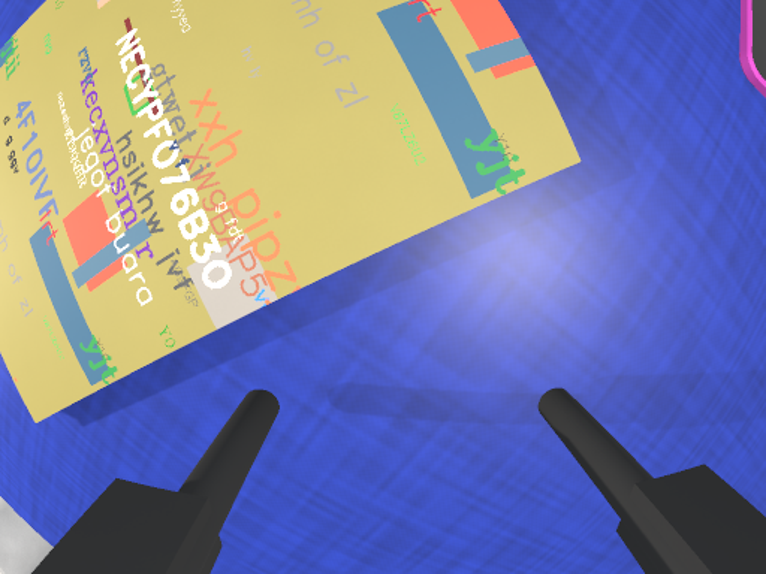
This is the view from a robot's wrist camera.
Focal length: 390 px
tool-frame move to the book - left by 4.9 cm, up by 7.1 cm and back by 0.1 cm
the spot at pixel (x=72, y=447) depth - 13.1 cm
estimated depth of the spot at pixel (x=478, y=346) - 12.0 cm
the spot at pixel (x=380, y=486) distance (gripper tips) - 4.1 cm
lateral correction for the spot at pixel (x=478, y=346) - right by 2.1 cm
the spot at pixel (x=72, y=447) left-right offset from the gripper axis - left by 15.2 cm
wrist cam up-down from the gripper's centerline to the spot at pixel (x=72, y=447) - down by 4.1 cm
